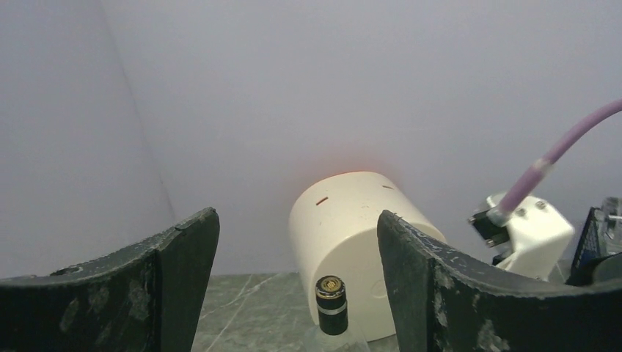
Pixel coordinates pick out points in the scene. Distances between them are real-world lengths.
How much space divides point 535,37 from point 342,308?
20.57 inches

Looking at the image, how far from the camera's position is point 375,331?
51.8 centimetres

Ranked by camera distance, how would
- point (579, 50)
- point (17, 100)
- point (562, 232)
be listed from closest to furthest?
point (562, 232) < point (17, 100) < point (579, 50)

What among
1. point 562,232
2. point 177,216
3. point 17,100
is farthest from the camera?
point 177,216

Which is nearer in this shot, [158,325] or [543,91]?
[158,325]

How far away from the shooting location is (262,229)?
689 mm

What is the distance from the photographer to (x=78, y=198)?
1.441 ft

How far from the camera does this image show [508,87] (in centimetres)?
53.5

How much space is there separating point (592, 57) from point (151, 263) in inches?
27.17

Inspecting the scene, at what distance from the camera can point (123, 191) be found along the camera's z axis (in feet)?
1.754

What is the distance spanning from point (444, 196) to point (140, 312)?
63.0 centimetres

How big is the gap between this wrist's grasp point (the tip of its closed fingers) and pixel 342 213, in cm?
32.3

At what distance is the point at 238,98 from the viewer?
1.884 feet

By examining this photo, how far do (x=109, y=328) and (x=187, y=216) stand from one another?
0.666m

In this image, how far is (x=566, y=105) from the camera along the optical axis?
541 millimetres

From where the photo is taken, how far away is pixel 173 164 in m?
0.641

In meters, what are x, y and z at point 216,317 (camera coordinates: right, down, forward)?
(-0.187, 0.276, 0.625)

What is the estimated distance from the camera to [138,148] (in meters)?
0.589

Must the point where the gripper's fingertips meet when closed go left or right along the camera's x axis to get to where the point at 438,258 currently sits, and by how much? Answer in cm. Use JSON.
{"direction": "right", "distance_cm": 4.2}

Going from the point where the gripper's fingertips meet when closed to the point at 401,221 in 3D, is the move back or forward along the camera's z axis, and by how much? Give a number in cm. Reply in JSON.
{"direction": "back", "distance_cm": 2.5}

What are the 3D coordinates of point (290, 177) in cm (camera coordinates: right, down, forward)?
(-4.0, 0.0, 63.3)

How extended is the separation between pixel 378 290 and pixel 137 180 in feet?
1.519

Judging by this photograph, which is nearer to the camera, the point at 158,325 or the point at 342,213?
the point at 158,325

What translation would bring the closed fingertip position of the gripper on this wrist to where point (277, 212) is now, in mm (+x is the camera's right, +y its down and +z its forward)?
(-62, 55, 519)

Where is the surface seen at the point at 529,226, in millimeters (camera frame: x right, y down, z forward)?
(138, 31, 197)

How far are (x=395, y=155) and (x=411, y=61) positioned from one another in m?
0.170

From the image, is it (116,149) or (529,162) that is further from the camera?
(529,162)
